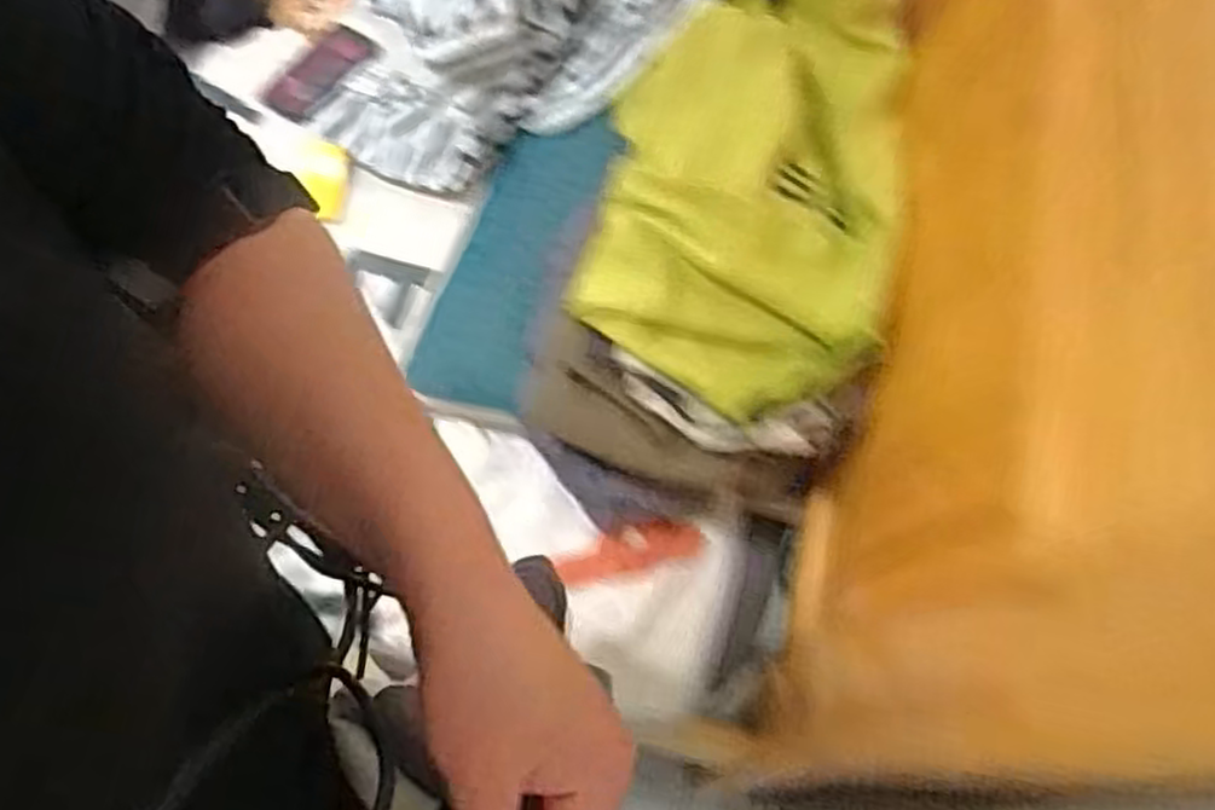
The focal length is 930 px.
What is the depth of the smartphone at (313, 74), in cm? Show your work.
Edges: (358, 31), (277, 115)
Physical size across the view ~ 14.5 cm
Size in pixels = sqrt((358 - 277)**2 + (115 - 31)**2) = 117 px
Distance from the camera = focal length * physical size / size in pixels = 930 * 14.5 / 117 = 115.3 cm
